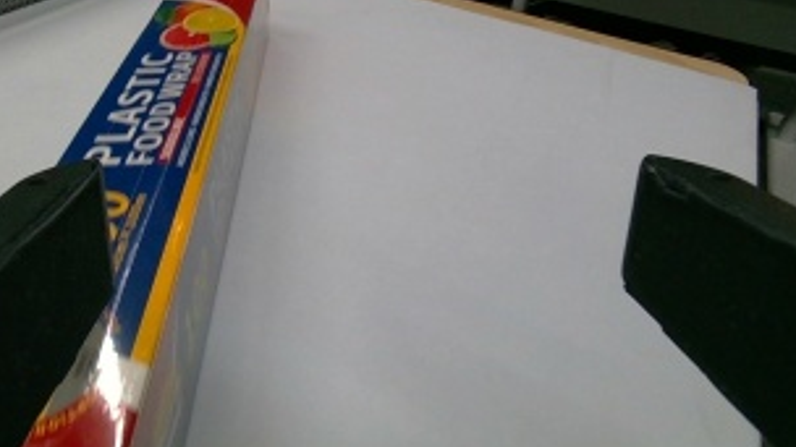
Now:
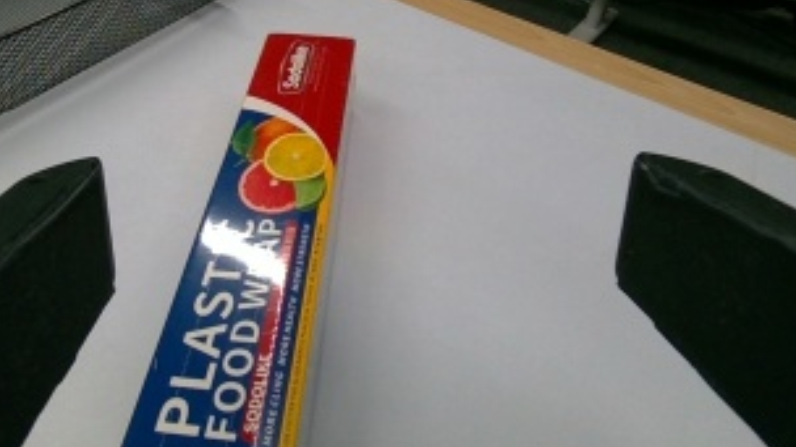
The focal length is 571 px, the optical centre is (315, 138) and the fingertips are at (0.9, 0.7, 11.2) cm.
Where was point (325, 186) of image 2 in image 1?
[237, 37]
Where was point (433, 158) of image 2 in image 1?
[341, 64]
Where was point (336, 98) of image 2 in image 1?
out of view
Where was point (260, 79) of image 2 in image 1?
out of view
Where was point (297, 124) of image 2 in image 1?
[212, 4]
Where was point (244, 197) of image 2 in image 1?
[165, 42]
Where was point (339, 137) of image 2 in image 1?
[249, 10]
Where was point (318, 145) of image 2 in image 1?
[231, 14]
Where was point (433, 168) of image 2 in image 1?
[341, 70]
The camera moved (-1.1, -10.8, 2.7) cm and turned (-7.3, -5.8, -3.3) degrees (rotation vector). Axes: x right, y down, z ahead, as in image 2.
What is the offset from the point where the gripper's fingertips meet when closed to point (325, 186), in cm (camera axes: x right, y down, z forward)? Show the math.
Match in image 1: (237, 37)
Lens distortion: small
Without the rotation = (237, 37) rotated by (7.3, 5.8, 3.3) degrees = (302, -42)
Parallax in y = -42 - 186 = -228 px
Pixels from centre = -42 - 138 = -180 px
Depth = (focal length * move down - pixels from centre * move ahead) / parallax = (571 * (-10.8) - (-180) * 2.7) / (-228) = (-6166.8 - (-486)) / (-228) = -5680.8 / (-228) = 24.9 cm
Right of the camera = (x - centre x) * depth / focal length = (325 - 315) * 24.9 / 571 = 0.4 cm
Down from the camera = (y - centre y) * depth / focal length = (186 - 138) * 24.9 / 571 = 2.1 cm
Offset = (right, down, depth) - fingertips = (0.4, 2.1, 24.9) - (0.9, 0.7, 11.2) = (-0.5, 1.4, 13.7) cm
Would closing now pinch that exact spot? no
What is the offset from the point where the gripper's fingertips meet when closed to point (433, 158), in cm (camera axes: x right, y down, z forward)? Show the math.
Match in image 1: (341, 64)
Lens distortion: small
Without the rotation = (341, 64) rotated by (7.3, 5.8, 3.3) degrees = (407, -9)
Parallax in y = -9 - 158 = -167 px
Pixels from centre = -9 - 138 = -147 px
Depth = (focal length * move down - pixels from centre * move ahead) / parallax = (571 * (-10.8) - (-147) * 2.7) / (-167) = (-6166.8 - (-396.9)) / (-167) = -5769.9 / (-167) = 34.6 cm
Right of the camera = (x - centre x) * depth / focal length = (433 - 315) * 34.6 / 571 = 7.2 cm
Down from the camera = (y - centre y) * depth / focal length = (158 - 138) * 34.6 / 571 = 1.2 cm
Offset = (right, down, depth) - fingertips = (7.2, 1.2, 34.6) - (0.9, 0.7, 11.2) = (6.3, 0.5, 23.4) cm
Would closing now pinch that exact spot? no
